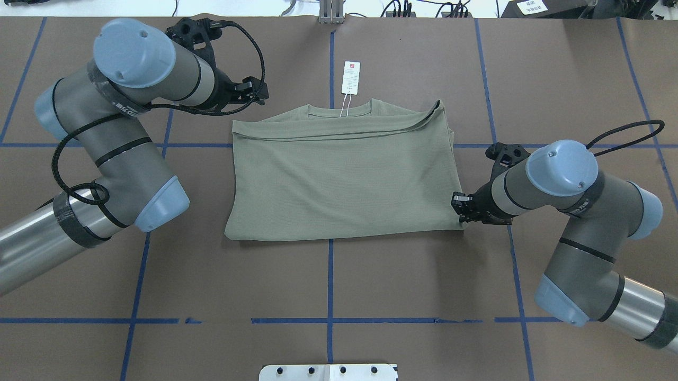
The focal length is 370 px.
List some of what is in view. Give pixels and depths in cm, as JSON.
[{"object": "aluminium frame post", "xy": [331, 11], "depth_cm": 99.4}]
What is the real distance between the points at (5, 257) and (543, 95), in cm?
110.6
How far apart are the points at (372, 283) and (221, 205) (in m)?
0.38
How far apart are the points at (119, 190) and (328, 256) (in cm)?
44.3
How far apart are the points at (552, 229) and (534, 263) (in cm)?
9.4
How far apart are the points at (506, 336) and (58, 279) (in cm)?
93.6
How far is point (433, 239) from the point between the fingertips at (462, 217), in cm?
7.9
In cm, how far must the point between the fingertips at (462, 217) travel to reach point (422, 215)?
8.5
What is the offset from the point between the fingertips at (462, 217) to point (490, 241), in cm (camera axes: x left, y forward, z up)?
-6.6, 1.1, -5.4
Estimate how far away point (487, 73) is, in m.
0.98
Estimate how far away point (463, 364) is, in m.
0.73
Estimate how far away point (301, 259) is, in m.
0.80
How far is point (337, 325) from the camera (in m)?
0.76
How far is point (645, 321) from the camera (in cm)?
48.9
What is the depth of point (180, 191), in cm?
51.0
